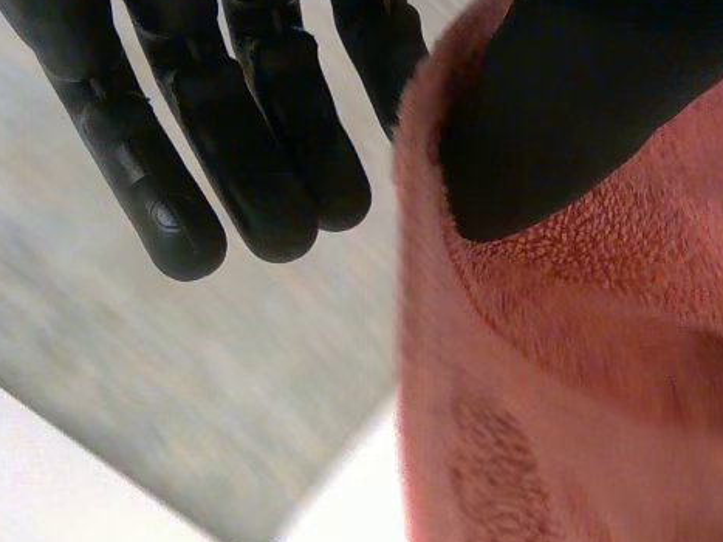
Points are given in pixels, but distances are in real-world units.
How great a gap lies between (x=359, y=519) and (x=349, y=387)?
142 mm

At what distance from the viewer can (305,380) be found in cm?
61.9

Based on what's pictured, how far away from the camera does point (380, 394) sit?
63.3 centimetres

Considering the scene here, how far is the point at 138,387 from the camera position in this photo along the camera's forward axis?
594mm

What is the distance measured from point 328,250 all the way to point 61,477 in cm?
31.9

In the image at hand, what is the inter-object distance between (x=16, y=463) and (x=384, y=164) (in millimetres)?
426

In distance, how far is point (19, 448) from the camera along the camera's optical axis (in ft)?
1.704

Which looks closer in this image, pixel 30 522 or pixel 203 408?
pixel 30 522

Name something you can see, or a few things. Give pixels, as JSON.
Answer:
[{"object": "towel", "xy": [590, 403]}]

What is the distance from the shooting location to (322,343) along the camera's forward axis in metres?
0.617

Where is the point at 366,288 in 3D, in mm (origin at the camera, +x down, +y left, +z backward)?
(18, -4, -617)

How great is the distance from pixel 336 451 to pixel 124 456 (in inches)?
8.43

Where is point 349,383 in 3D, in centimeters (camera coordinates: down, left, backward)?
(11.6, 1.3, -62.7)

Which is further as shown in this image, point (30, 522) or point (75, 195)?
point (75, 195)

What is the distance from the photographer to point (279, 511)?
0.632 meters

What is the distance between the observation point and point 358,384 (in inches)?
24.73

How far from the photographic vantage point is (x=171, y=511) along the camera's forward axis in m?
0.607
